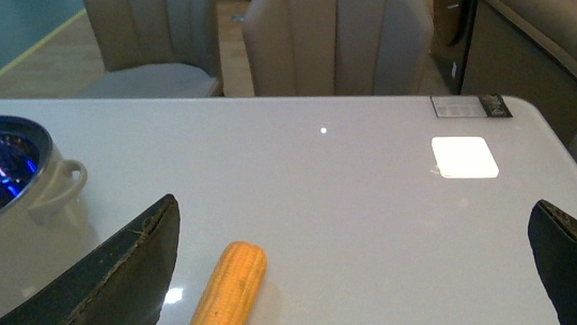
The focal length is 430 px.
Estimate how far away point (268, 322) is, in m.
0.438
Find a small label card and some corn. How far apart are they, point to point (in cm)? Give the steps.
Small label card: pixel (471, 106), depth ≈ 81.1 cm
Corn: pixel (222, 305), depth ≈ 39.7 cm
Offset in the image plane ≈ 43.0 cm
Depth offset = 81.1 − 39.7 = 41.4 cm
Distance = √(offset in the image plane² + depth offset²) = √(43.0² + 41.4²) = 59.7 cm
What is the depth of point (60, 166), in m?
0.455
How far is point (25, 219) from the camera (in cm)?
40.2
